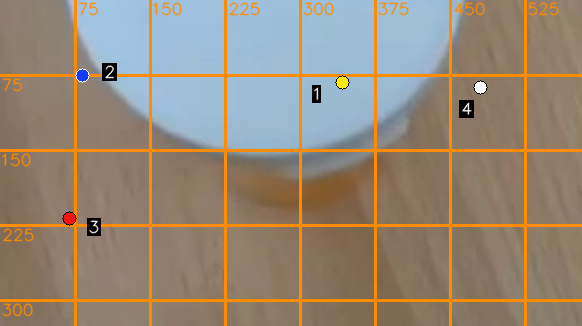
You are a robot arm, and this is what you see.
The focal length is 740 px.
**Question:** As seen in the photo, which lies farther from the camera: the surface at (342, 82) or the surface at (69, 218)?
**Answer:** The surface at (69, 218).

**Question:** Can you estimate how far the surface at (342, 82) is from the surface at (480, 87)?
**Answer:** 9.1 cm.

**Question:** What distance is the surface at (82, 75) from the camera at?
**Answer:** 16.6 cm.

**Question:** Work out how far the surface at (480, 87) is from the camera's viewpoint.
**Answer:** 16.6 cm.

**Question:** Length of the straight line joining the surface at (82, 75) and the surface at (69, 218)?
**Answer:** 3.1 cm.

